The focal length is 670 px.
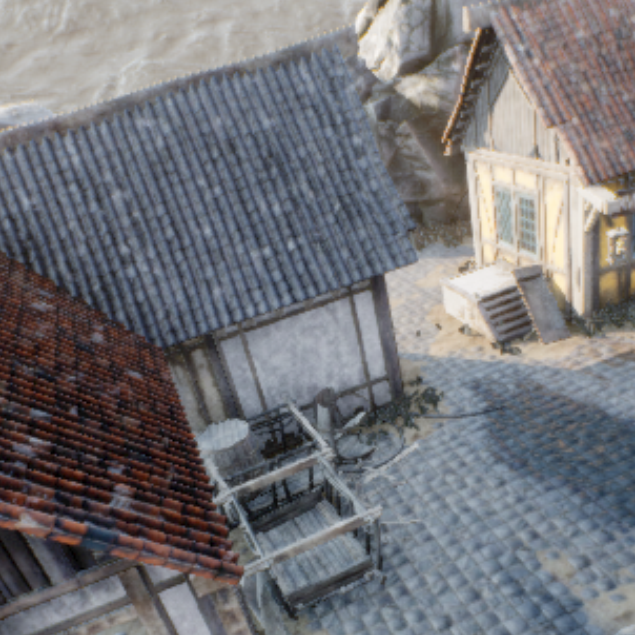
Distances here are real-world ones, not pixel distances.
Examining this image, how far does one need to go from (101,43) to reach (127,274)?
59607 mm

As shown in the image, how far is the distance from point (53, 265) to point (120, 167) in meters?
1.86

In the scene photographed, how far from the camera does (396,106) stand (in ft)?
69.8

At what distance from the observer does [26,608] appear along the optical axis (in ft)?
17.6

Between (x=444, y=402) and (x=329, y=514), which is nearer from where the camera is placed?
(x=329, y=514)

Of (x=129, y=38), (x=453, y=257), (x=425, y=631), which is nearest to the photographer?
(x=425, y=631)

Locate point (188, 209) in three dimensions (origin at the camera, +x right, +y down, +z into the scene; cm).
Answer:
(-200, -155, 1084)

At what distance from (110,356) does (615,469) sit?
737 cm

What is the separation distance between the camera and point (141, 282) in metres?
10.4

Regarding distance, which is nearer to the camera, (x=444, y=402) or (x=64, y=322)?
(x=64, y=322)

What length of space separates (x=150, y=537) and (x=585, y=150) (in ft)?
35.5

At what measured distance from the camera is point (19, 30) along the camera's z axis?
6679 cm

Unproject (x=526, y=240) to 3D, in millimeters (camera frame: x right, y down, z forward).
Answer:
(4499, -1497, 15123)

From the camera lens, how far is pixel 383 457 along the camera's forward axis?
11293 millimetres

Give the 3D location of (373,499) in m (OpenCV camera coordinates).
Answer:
(0.88, 2.93, 10.35)

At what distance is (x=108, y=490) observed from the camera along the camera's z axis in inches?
214

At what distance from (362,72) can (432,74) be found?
93.3 inches

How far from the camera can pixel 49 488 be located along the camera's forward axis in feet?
16.2

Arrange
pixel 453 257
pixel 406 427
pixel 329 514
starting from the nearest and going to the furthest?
pixel 329 514 → pixel 406 427 → pixel 453 257

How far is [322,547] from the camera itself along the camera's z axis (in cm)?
939

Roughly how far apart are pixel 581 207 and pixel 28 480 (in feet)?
36.5

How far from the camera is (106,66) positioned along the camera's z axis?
195ft

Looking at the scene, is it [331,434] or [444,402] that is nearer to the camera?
[331,434]
